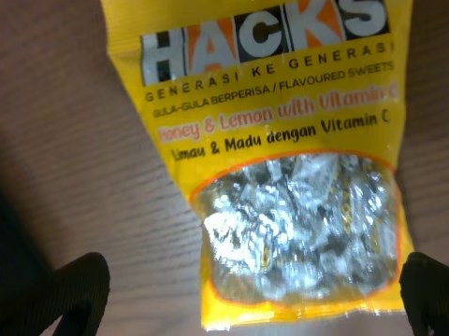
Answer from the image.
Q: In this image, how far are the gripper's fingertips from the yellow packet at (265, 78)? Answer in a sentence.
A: The gap between the jaw tips and the yellow packet at (265, 78) is about 66 millimetres.
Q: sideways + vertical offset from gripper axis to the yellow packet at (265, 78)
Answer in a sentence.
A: In the end effector's frame, pointing the fingers straight at the yellow packet at (265, 78) calls for a shift of 4 millimetres right and 55 millimetres up.
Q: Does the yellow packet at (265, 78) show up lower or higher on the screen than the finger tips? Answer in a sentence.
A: The yellow packet at (265, 78) is higher in the picture.
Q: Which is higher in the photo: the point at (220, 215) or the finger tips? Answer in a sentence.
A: In the photo, the point at (220, 215) appears higher than the finger tips.
